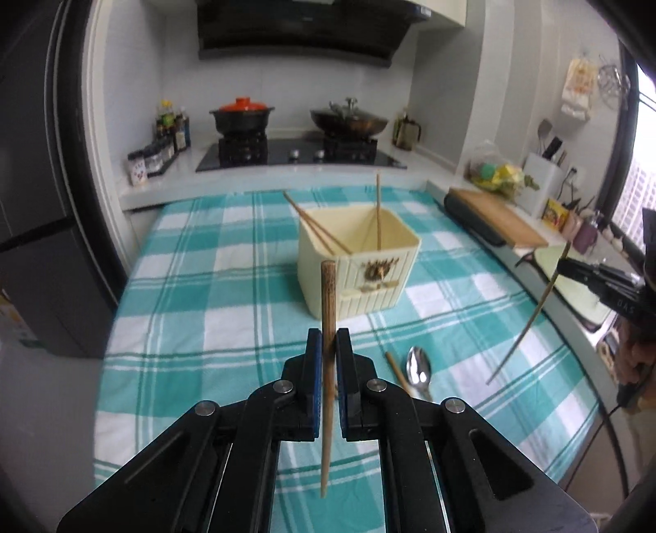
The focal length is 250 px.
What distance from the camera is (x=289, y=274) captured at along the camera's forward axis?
46.2 cm

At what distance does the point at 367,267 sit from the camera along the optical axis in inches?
13.10

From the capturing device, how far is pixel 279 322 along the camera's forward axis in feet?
1.236

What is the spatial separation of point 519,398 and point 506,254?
38.2 cm

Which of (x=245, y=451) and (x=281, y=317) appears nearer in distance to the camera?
(x=245, y=451)

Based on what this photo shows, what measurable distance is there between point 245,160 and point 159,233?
408mm

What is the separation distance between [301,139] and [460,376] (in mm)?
1139

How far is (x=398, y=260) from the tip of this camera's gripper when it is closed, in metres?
0.244

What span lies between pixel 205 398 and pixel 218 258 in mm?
286

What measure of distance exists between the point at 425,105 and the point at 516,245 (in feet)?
3.038

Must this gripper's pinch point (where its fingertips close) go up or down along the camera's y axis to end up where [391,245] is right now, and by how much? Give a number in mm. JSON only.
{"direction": "up", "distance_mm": 79}

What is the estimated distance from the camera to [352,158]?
888 millimetres

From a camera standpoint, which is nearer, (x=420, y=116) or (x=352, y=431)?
(x=352, y=431)

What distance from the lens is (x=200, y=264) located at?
0.457 metres

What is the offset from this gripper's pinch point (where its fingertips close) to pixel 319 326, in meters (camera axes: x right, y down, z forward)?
(-0.010, 0.048, 0.249)

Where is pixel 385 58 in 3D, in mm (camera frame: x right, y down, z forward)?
(284, -1024, 871)

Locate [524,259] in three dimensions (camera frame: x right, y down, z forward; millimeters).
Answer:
(482, -29, 478)

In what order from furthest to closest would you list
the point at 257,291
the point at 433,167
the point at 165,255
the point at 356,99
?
the point at 433,167 > the point at 356,99 > the point at 165,255 > the point at 257,291

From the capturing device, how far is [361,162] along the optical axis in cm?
86.4

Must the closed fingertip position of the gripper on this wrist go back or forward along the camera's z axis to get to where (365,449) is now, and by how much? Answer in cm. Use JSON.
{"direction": "forward", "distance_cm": 11.2}

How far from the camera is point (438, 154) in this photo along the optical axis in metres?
1.020

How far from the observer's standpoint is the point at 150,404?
0.786 feet

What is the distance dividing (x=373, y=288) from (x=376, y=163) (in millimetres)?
682

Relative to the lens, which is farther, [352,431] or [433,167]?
[433,167]

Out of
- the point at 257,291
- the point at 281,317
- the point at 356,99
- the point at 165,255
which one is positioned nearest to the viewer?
the point at 281,317

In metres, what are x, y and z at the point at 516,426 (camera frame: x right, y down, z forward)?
(0.289, 0.235, 0.248)

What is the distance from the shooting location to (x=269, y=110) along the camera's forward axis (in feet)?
2.603
